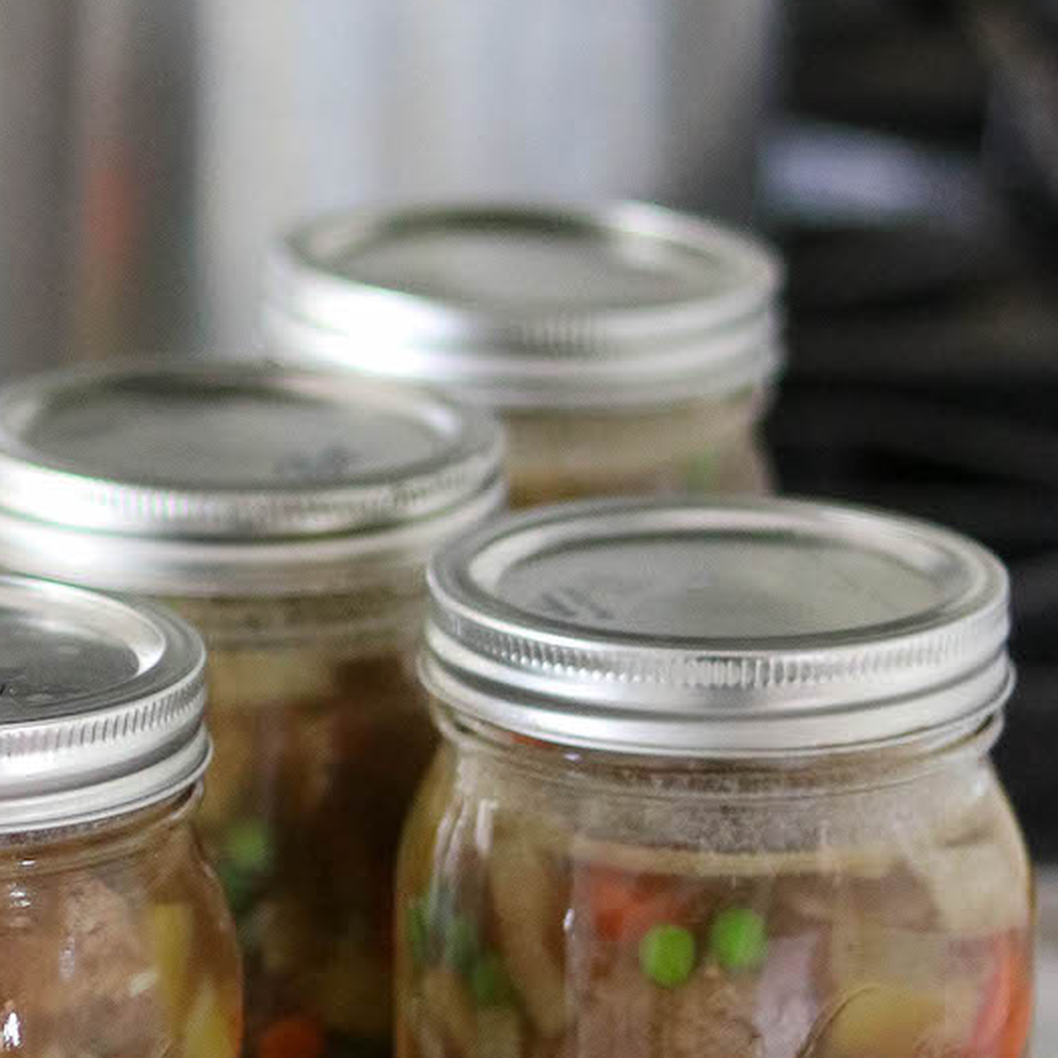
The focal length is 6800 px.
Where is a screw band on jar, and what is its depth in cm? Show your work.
Pixel: (531, 305)
Edge pixels: (262, 289), (776, 319)
Apparent size = √((776 − 262)² + (319 − 289)²) = 515 px
Physical size ≈ 9.1 cm
Distance = focal length × physical size / apparent size = 6800 × 9.1 / 515 = 120.2 cm
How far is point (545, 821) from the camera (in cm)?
104.2
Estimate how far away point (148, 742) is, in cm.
100.7
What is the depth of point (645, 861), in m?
1.03
